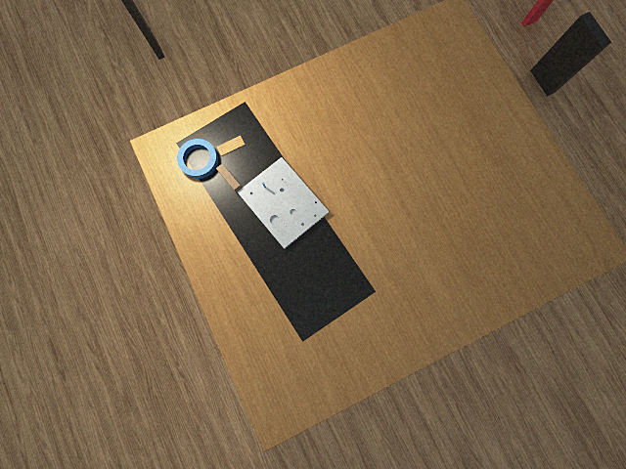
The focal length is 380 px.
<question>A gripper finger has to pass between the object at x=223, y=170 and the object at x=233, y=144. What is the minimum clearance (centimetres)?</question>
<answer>3.3</answer>
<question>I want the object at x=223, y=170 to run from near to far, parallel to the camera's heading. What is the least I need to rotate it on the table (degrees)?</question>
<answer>38</answer>
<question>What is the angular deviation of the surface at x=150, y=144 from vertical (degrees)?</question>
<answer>90</answer>
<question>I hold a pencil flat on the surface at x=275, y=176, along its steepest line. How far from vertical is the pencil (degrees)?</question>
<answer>90</answer>
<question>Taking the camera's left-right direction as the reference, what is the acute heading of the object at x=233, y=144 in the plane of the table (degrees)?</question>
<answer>27</answer>
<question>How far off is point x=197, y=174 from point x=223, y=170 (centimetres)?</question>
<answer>7.4</answer>
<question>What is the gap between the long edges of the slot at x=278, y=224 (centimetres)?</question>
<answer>2.7</answer>
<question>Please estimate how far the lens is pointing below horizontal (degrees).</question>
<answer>79</answer>
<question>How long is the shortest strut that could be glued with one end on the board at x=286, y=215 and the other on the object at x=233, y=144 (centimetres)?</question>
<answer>10.1</answer>
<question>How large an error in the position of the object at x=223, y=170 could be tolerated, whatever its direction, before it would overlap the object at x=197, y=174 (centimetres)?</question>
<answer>1.1</answer>
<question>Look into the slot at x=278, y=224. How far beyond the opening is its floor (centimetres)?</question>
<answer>0.8</answer>
